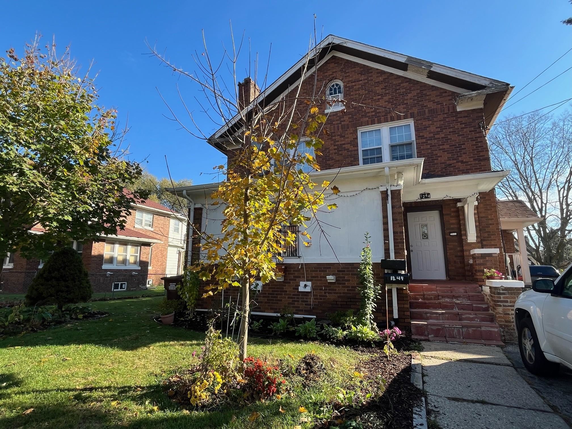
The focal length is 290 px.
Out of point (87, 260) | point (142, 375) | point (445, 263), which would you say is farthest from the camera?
point (87, 260)

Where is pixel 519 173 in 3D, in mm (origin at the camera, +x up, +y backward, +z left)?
(3399, -24078, -19393)

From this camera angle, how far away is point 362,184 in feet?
24.0

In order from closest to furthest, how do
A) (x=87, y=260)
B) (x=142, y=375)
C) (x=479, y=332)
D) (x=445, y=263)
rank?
(x=142, y=375) → (x=479, y=332) → (x=445, y=263) → (x=87, y=260)

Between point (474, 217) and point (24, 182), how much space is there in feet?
36.0

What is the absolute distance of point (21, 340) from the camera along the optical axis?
5.86m

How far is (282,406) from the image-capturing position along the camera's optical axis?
10.0 feet

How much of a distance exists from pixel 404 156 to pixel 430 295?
462cm

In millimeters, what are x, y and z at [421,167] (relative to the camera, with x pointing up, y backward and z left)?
(1118, -6871, -3212)

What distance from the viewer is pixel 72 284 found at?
934 cm

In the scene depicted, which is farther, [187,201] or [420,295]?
[187,201]

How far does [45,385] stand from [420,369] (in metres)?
5.08

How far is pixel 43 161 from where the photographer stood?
21.9 ft

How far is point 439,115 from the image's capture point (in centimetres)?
929

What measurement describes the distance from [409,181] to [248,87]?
277 inches

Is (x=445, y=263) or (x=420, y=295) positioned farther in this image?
(x=445, y=263)

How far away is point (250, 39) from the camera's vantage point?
139 inches

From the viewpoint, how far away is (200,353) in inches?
162

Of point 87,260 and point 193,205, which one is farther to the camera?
point 87,260

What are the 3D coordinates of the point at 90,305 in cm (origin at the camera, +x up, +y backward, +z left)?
(-329, -1046, 704)

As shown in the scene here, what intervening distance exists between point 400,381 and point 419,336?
267cm

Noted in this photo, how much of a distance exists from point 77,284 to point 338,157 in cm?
966

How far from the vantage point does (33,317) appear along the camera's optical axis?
7.13 meters
